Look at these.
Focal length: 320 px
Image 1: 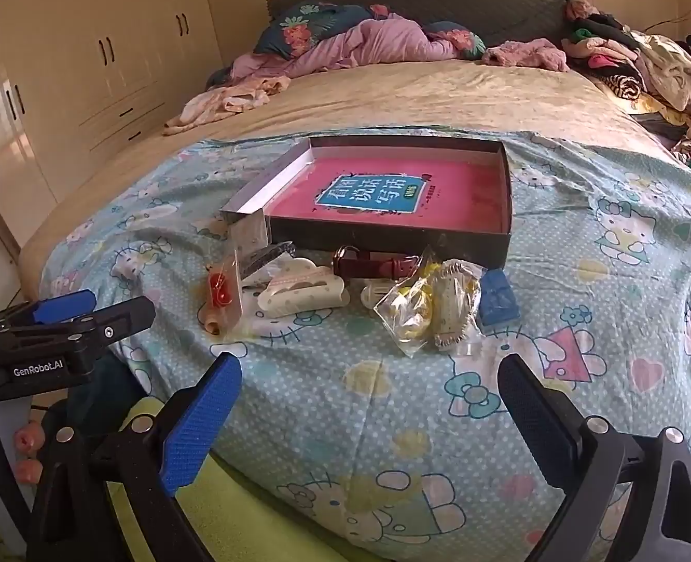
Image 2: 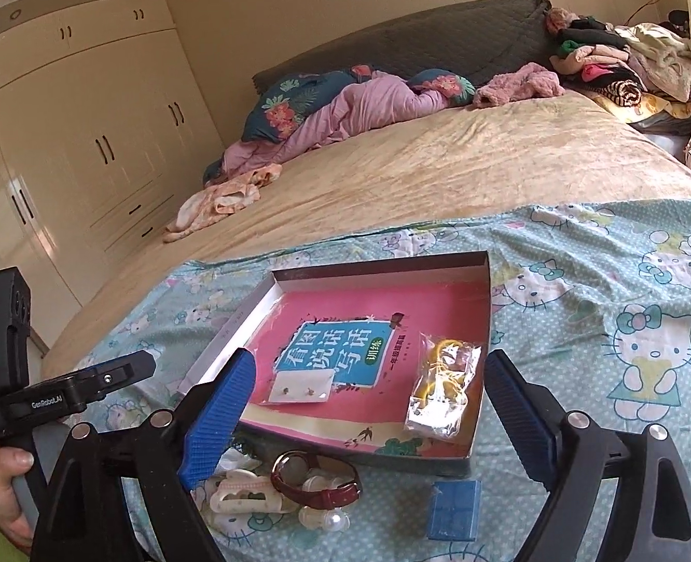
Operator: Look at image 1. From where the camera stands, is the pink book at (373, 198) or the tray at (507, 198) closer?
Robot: The tray, it seems.
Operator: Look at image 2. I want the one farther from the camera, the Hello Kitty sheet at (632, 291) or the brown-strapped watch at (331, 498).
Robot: That would be the Hello Kitty sheet.
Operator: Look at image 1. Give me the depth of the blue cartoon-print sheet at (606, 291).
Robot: Around 20.9 cm.
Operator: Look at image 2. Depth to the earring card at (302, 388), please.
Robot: About 28.8 cm from the camera.
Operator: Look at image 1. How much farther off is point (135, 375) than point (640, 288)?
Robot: Depth difference is 7.1 cm.
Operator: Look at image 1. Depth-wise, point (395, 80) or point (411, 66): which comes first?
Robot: Point (395, 80) is in front.
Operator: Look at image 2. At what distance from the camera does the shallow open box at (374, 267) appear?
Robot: Around 38.3 cm.
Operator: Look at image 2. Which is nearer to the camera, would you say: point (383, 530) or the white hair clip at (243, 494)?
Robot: That's point (383, 530).
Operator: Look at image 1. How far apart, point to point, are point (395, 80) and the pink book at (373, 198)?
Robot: Best guess: 81.4 cm.
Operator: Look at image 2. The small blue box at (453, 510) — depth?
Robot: Looks like 15.1 cm.
